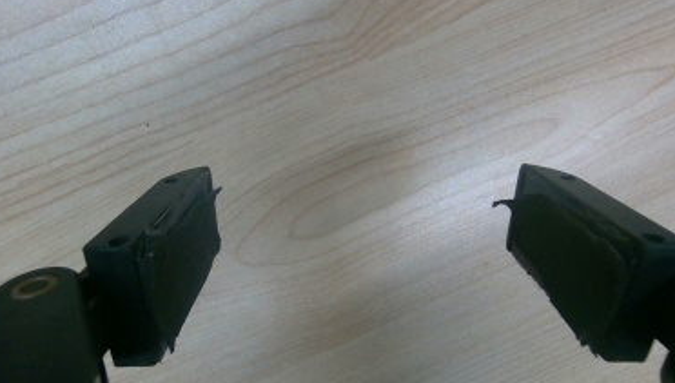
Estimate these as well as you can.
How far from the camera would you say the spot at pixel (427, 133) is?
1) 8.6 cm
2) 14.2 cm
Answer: 2
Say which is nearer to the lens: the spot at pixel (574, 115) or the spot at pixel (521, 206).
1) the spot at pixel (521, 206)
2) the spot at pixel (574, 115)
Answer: 1
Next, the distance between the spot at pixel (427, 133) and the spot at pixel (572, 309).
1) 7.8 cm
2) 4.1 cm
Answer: 1
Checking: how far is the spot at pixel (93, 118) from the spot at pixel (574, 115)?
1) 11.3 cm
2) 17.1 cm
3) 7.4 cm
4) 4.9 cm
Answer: 2
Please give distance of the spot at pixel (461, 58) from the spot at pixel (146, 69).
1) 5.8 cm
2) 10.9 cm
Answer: 2
